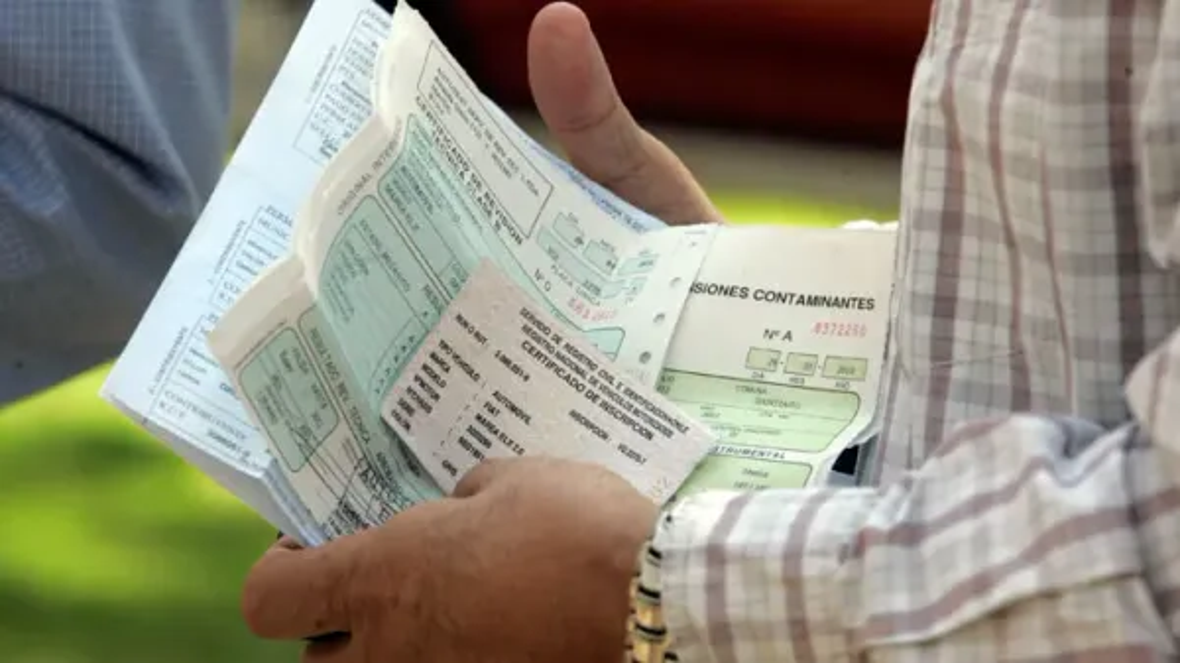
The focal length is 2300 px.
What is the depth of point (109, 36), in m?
0.852
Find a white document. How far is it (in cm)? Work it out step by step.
Pixel: (533, 398)
Opposite edges: (412, 362), (707, 449)
Apparent size = sqrt((707 - 412)^2 + (449 - 362)^2) = 308 px
Real size: about 9.6 cm
Distance = focal length * real size / apparent size = 2300 * 9.6 / 308 = 71.7 cm
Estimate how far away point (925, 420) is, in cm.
65.8
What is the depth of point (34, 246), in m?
0.858
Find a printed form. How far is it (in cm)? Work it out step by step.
Pixel: (783, 351)
Opposite edges: (734, 488), (825, 231)
Apparent size = sqrt((825 - 734)^2 + (488 - 231)^2) = 273 px
Real size: about 9.0 cm
Distance = focal length * real size / apparent size = 2300 * 9.0 / 273 = 75.8 cm
